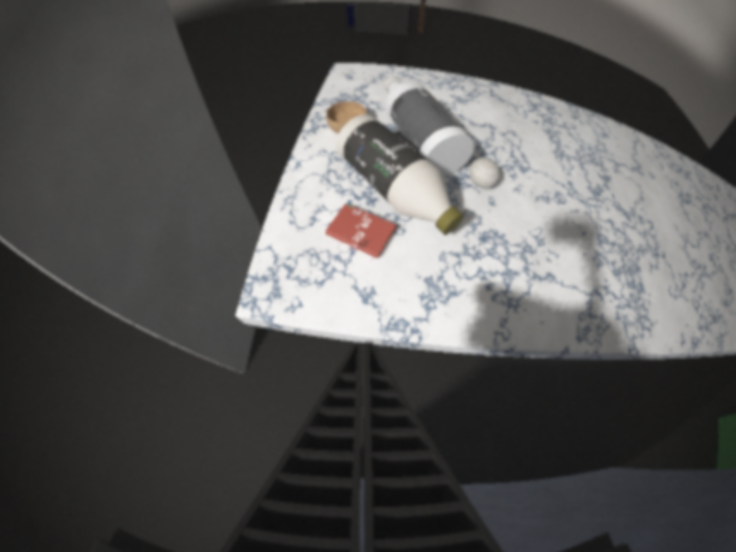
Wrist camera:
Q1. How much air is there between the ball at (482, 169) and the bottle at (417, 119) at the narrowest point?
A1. 0.8 centimetres

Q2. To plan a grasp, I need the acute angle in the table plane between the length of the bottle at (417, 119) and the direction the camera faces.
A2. 20 degrees

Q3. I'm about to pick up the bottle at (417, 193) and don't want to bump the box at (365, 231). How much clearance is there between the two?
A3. 1.2 centimetres

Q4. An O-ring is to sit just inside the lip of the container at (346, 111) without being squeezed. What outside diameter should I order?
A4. 5.8 centimetres

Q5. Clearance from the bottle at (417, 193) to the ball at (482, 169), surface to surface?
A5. 5.2 centimetres

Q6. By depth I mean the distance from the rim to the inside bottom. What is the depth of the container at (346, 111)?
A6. 1.9 centimetres

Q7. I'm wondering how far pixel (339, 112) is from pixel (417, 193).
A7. 23.4 centimetres

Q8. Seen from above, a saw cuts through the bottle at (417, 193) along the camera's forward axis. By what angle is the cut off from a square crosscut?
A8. 53 degrees

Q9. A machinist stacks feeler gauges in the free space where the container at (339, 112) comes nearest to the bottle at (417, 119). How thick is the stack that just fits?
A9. 2.7 centimetres

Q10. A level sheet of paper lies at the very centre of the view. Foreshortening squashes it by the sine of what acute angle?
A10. 65 degrees

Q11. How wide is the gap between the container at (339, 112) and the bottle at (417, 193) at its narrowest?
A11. 3.9 centimetres

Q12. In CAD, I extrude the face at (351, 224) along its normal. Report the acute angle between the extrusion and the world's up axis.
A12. 0 degrees

